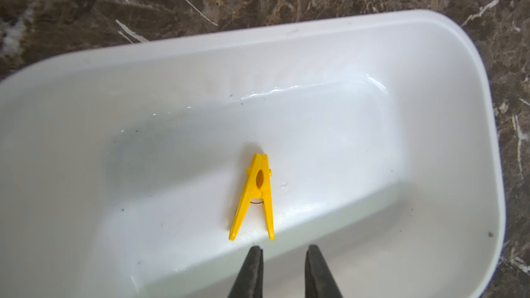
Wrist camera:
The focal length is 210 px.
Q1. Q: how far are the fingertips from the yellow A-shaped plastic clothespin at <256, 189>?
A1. 2.0 inches

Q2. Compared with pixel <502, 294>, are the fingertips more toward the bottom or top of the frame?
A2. top

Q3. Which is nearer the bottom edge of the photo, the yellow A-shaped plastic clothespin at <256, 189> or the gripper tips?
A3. the gripper tips

